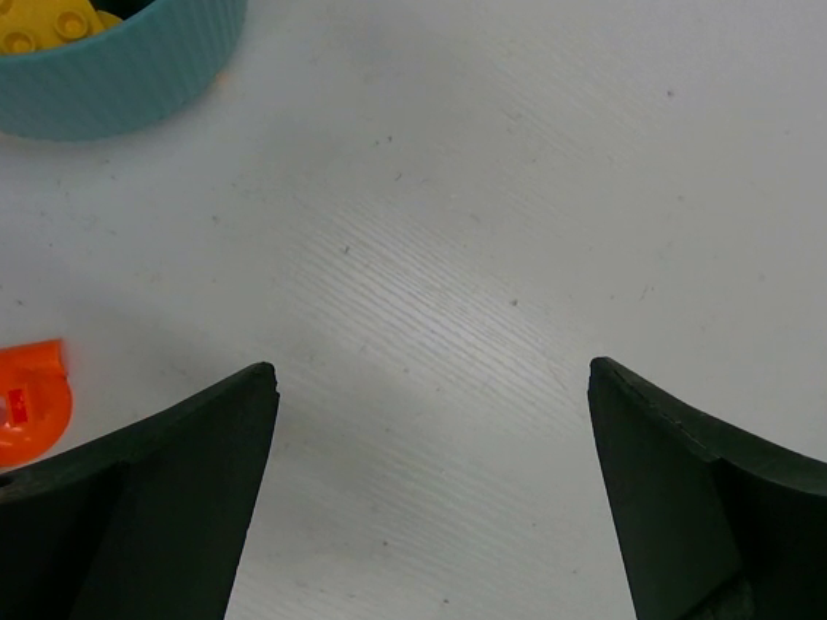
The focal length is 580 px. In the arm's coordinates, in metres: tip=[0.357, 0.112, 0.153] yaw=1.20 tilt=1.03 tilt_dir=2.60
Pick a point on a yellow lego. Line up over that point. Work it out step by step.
Yellow lego: at (35, 3)
Spot straight below the gripper: (370, 374)
Error right in the picture ≈ -0.113 m
Error up in the picture ≈ 0.113 m
Picture right, in the arm's axes = (cos(yaw), sin(yaw)) = (cos(1.20), sin(1.20)) = (0.362, 0.932)
Picture up, in the arm's axes = (-sin(yaw), cos(yaw)) = (-0.932, 0.362)
Move = error right × picture right + error up × picture up = -0.113 × (0.362, 0.932) + 0.113 × (-0.932, 0.362) = (-0.146, -0.064) m
New position = tip + move = (0.357, 0.112) + (-0.146, -0.064) = (0.211, 0.048) m
Length of the move = √((-0.146)² + (-0.064)²) = 0.159 m
Already lined up (within 0.02 m)? 0.159 ≥ 0.02, so no
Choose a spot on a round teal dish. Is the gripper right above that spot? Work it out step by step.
Round teal dish: at (117, 82)
Spot straight below the gripper: (370, 374)
Error right in the picture ≈ -0.093 m
Error up in the picture ≈ 0.096 m
Picture right, in the arm's axes = (cos(yaw), sin(yaw)) = (cos(1.20), sin(1.20)) = (0.362, 0.932)
Picture up, in the arm's axes = (-sin(yaw), cos(yaw)) = (-0.932, 0.362)
Move = error right × picture right + error up × picture up = -0.093 × (0.362, 0.932) + 0.096 × (-0.932, 0.362) = (-0.123, -0.052) m
New position = tip + move = (0.357, 0.112) + (-0.123, -0.052) = (0.234, 0.060) m
Length of the move = √((-0.123)² + (-0.052)²) = 0.134 m
Lined up (within 0.02 m)? 0.134 ≥ 0.02, so no
